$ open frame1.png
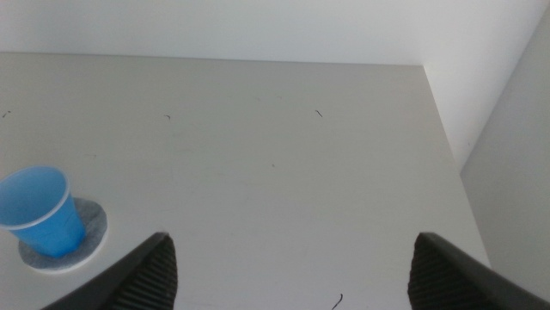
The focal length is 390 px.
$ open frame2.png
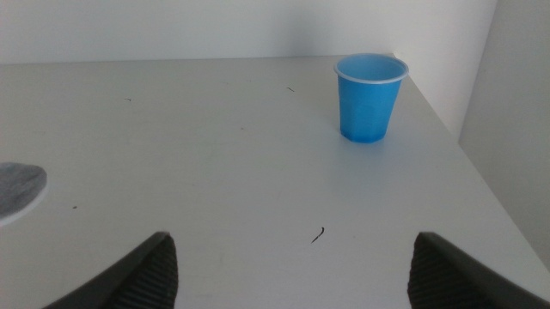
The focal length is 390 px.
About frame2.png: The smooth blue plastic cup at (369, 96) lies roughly 29 cm from the fingertips.
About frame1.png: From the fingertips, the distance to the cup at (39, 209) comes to 34 cm.
